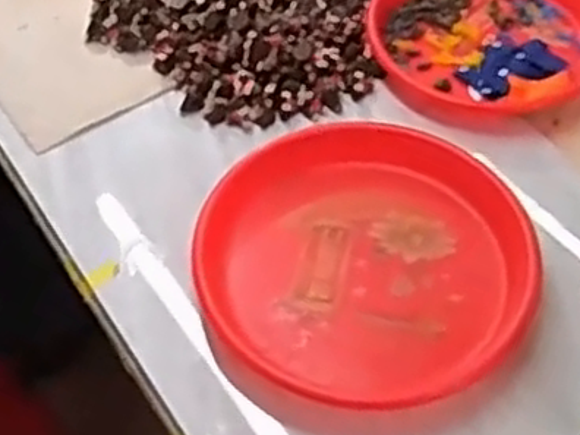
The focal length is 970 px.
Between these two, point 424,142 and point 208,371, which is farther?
point 424,142

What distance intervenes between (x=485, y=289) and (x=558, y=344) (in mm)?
65

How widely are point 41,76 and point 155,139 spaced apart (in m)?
0.14

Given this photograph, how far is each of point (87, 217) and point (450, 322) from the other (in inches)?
11.73

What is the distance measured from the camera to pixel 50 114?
2.782 feet

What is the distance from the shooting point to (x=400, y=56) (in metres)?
0.88

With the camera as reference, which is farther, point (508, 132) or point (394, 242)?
point (508, 132)

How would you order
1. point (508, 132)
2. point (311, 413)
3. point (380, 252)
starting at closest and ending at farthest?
point (311, 413) → point (380, 252) → point (508, 132)

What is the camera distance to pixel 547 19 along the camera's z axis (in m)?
0.91

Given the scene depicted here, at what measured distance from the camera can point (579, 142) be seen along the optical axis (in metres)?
0.82

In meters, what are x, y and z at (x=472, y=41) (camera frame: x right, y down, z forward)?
(0.168, -0.163, 0.893)

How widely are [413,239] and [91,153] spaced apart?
28.5 cm

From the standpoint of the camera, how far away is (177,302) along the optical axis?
71.8 cm

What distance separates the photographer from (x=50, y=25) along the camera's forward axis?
0.94 meters

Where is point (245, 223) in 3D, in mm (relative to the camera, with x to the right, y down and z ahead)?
(-35, 4, 756)

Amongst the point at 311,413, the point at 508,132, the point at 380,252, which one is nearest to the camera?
the point at 311,413

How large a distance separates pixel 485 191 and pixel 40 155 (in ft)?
1.23

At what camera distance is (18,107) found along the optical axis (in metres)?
0.86

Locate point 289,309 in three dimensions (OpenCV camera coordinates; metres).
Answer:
(-0.001, 0.067, 0.715)

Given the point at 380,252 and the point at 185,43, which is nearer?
the point at 380,252

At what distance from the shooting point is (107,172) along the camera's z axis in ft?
2.66

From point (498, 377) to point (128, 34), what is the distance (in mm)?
468

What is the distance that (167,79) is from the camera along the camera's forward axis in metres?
0.87
